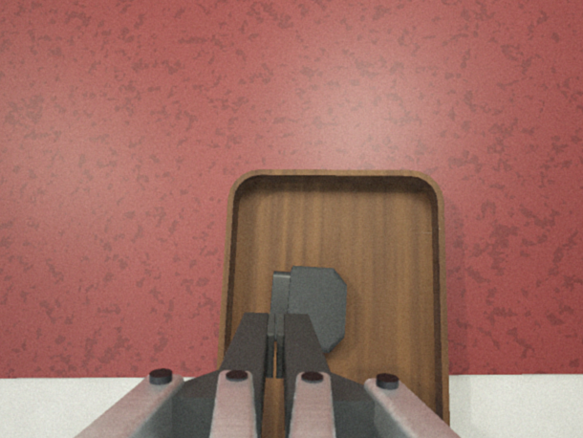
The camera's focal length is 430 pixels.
Find the distance between the tray located at [376, 267] and the camera. Answer: Its depth is about 19.1 centimetres.
Find the distance between the plug located at [313, 299] and the camera. Answer: Its depth is about 17.9 centimetres.
Find the distance between the spot at pixel [109, 73] and the camera. Answer: Its depth is about 22.7 centimetres.
Find the distance between the spot at pixel [101, 312] and the camera. Answer: Its depth is about 20.0 centimetres.
Find the distance between the spot at pixel [140, 203] and the camera. Answer: Its depth is about 21.0 centimetres.
Find the distance between the spot at pixel [437, 387] and the camera. Answer: Its depth is about 17.5 centimetres.
Tell me the distance between the camera and the spot at pixel [345, 354]. Answer: It's 18.4 centimetres away.
Range to the spot at pixel [474, 372]? Answer: The spot at pixel [474, 372] sits about 18.1 centimetres away.
